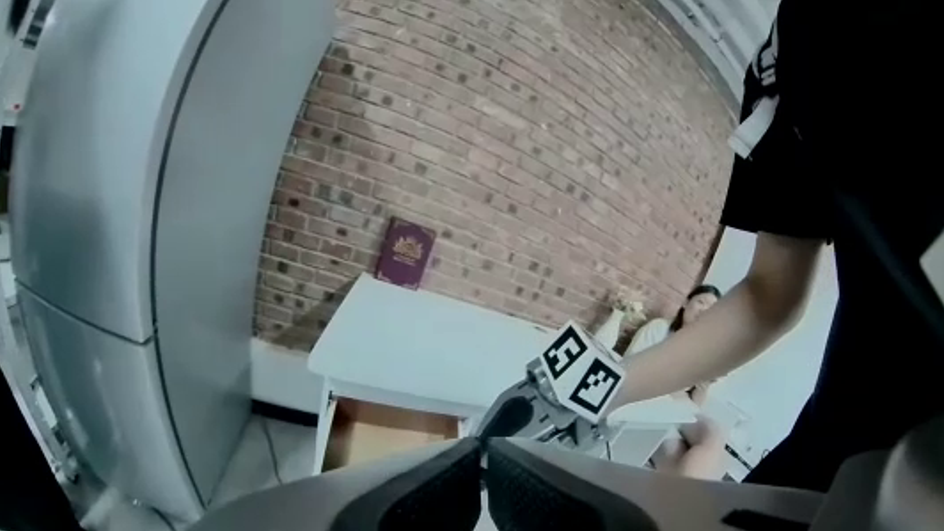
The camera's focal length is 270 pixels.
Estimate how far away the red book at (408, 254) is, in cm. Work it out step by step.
Real span: about 15.2 cm
Edge pixels: (382, 246), (426, 260)
Span in pixels = sqrt((426 - 382)^2 + (260 - 246)^2) = 46 px
Depth = focal length * real span / span in pixels = 270 * 15.2 / 46 = 89.2 cm
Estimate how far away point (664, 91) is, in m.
0.892
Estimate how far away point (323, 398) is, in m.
0.460
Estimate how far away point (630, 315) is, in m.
1.110
